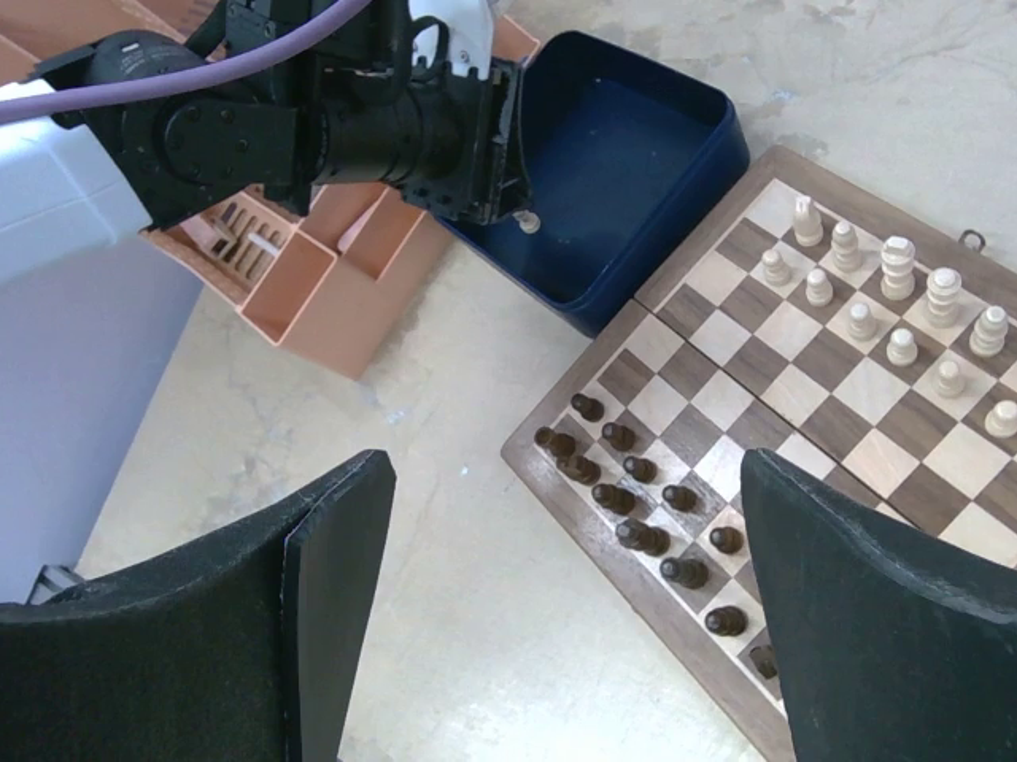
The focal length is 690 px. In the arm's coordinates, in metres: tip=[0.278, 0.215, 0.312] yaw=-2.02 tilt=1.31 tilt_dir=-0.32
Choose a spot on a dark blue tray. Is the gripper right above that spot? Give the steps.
Dark blue tray: at (636, 154)
Going straight down, the gripper lands at: (794, 590)
Gap right in the picture ≈ -0.077 m
Gap up in the picture ≈ 0.336 m
Picture right, in the arm's axes = (cos(yaw), sin(yaw)) = (cos(-2.02), sin(-2.02)) = (-0.434, -0.901)
Picture up, in the arm's axes = (-sin(yaw), cos(yaw)) = (0.901, -0.434)
Move = gap right · picture right + gap up · picture up = -0.077 · (-0.434, -0.901) + 0.336 · (0.901, -0.434) = (0.336, -0.076) m
New position = tip + move = (0.278, 0.215) + (0.336, -0.076) = (0.614, 0.139) m
Length of the move = √(0.336² + (-0.076)²) = 0.344 m
Lined up (within 0.02 m)? 0.344 ≥ 0.02, so no
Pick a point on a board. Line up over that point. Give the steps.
Board: at (730, 369)
Going straight down, the gripper lands at: (794, 590)
Gap right in the picture ≈ -0.019 m
Gap up in the picture ≈ 0.133 m
Picture right, in the arm's axes = (cos(yaw), sin(yaw)) = (cos(-2.02), sin(-2.02)) = (-0.434, -0.901)
Picture up, in the arm's axes = (-sin(yaw), cos(yaw)) = (0.901, -0.434)
Move = gap right · picture right + gap up · picture up = -0.019 · (-0.434, -0.901) + 0.133 · (0.901, -0.434) = (0.128, -0.041) m
New position = tip + move = (0.278, 0.215) + (0.128, -0.041) = (0.406, 0.174) m
Length of the move = √(0.128² + (-0.041)²) = 0.134 m
Lined up before the move (within 0.02 m)? 0.134 ≥ 0.02, so no
